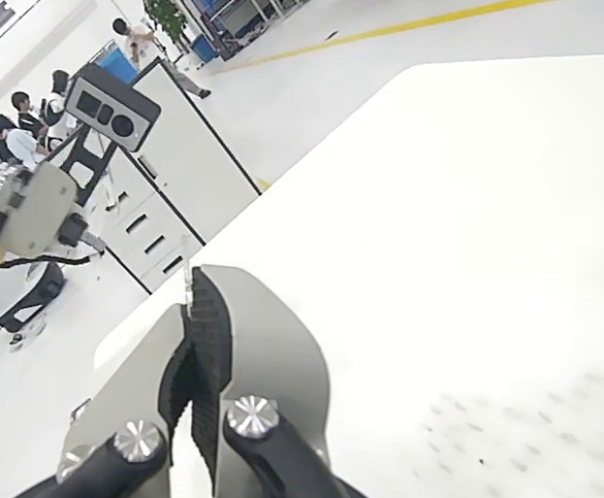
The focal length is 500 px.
how far away is the surface at [328, 111] from the camera in this shot
[metres] Leave out the unit.
3.29
Does the surface at [308, 272] or the surface at [29, 379] sit farther from the camera?
surface at [29, 379]
Is it the surface at [166, 201] or the surface at [33, 352] that's farther from the camera?
surface at [33, 352]
need distance the surface at [33, 352] to the surface at [29, 379]
[metres] Leave out the unit.
0.41
How much is the distance from the surface at [518, 31] to the surface at [328, 111]? [metres] Leave out the unit.
1.06
Say the depth of the surface at [440, 270]. [metres] Leave out the unit.
0.39
